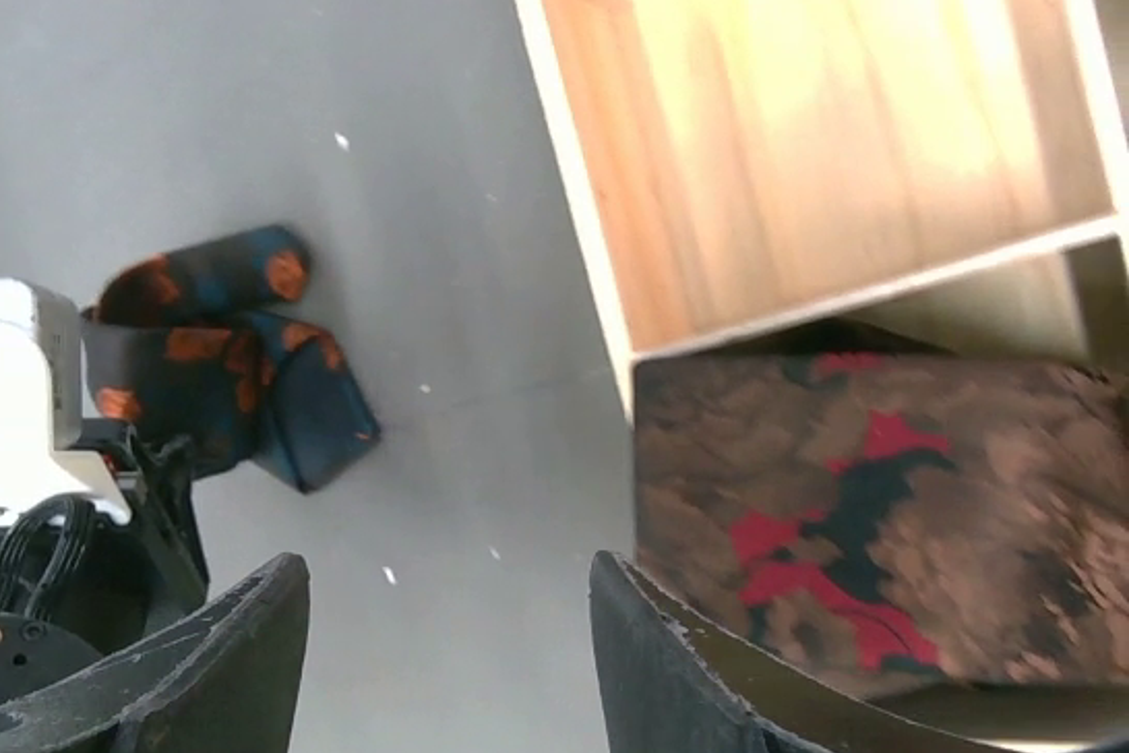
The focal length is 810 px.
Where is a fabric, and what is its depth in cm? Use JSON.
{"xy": [189, 356], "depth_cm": 32.9}
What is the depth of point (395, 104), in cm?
31.0
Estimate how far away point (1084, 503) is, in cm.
16.3
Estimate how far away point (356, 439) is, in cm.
35.3
